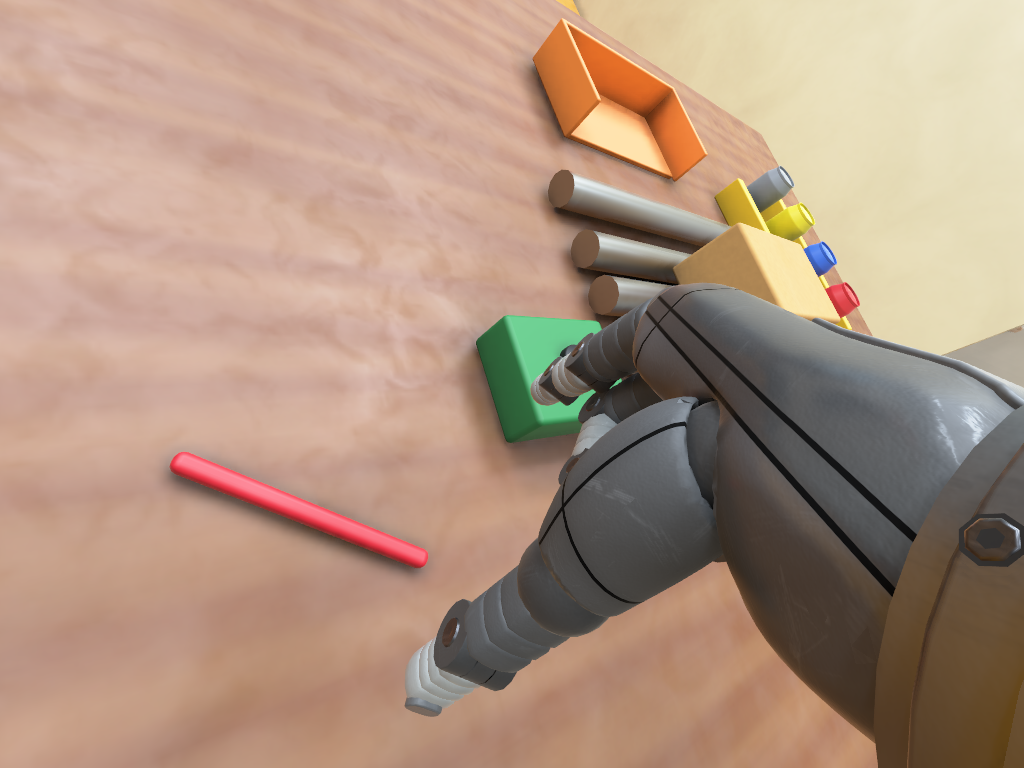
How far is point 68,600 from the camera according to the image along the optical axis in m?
0.191

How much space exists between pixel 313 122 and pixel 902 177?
260.3cm

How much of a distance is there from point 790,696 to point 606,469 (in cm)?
47.1

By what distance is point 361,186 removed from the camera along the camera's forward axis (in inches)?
14.50

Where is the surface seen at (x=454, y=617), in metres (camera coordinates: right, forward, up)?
(-0.012, 0.111, -0.050)

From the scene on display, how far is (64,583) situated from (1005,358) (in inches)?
152.66

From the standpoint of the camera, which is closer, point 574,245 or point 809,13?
point 574,245

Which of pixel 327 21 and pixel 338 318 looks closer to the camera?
pixel 338 318

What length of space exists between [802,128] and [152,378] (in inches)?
115.42

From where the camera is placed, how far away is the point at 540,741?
10.96 inches

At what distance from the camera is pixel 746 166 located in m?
1.023

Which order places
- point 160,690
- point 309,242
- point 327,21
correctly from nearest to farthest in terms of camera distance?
point 160,690
point 309,242
point 327,21

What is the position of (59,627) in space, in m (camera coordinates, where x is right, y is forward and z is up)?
(-0.164, 0.187, -0.088)

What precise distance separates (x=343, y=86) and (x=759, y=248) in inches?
15.16

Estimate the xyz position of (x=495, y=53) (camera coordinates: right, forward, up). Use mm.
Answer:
(-18, 576, 370)

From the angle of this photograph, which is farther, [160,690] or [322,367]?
[322,367]

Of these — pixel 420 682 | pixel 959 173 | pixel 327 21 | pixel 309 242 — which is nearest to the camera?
pixel 420 682

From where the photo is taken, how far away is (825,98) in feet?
7.712

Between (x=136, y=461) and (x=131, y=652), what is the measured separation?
2.96 inches

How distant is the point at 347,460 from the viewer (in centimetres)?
27.8

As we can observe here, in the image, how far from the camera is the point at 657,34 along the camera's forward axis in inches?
117.33

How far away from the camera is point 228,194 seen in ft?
0.988

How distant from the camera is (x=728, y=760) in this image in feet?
1.159
